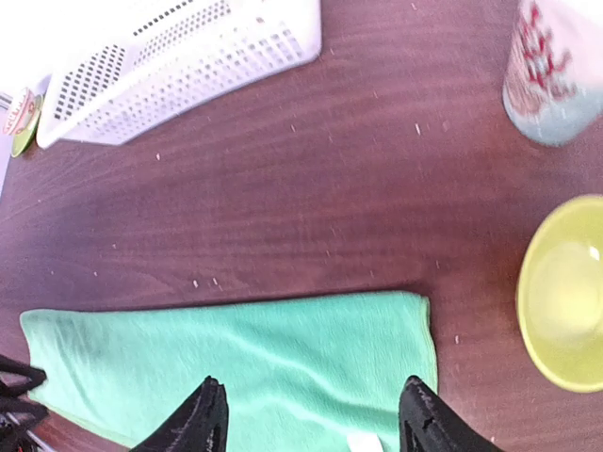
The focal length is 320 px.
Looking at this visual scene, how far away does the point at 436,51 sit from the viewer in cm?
24.5

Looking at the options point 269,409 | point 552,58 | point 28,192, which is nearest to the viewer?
point 552,58

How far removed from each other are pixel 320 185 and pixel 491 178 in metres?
0.13

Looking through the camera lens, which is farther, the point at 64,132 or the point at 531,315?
the point at 64,132

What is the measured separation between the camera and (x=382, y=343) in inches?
8.01

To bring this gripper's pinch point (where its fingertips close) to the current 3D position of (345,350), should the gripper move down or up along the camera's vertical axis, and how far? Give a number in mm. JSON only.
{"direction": "down", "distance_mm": 34}

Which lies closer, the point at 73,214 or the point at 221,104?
the point at 221,104

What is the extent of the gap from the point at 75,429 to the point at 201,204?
14.34 inches

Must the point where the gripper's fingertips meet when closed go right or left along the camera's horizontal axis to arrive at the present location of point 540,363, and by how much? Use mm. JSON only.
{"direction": "right", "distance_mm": 126}

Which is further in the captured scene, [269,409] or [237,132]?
[237,132]

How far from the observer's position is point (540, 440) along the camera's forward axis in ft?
0.50

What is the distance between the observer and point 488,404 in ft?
0.57

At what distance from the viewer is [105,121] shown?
0.27 metres

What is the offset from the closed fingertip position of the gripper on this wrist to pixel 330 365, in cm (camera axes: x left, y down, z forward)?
(-1.5, 4.6, 11.9)

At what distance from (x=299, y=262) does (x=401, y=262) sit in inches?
3.04

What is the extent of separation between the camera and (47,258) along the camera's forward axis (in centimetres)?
36.7

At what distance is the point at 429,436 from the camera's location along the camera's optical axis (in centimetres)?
6.6

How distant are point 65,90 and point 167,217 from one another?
223mm

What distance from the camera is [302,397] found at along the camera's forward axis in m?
0.21

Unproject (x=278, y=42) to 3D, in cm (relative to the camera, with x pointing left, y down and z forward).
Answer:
(2.3, -15.1, 23.7)

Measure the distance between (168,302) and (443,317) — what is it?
0.775 ft

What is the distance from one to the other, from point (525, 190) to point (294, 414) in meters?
0.24

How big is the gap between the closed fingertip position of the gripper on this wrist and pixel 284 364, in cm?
14.0

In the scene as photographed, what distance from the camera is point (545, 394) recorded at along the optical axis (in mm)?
161

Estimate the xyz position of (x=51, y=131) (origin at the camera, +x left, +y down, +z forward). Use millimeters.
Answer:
(285, -104, 268)

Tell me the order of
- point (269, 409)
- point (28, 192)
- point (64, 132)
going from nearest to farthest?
1. point (269, 409)
2. point (64, 132)
3. point (28, 192)

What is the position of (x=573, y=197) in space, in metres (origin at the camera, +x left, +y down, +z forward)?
(-0.203, -0.020, 0.183)
